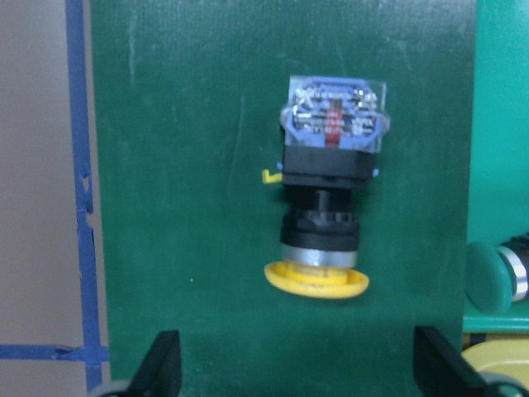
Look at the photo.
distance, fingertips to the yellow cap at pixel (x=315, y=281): 38 mm
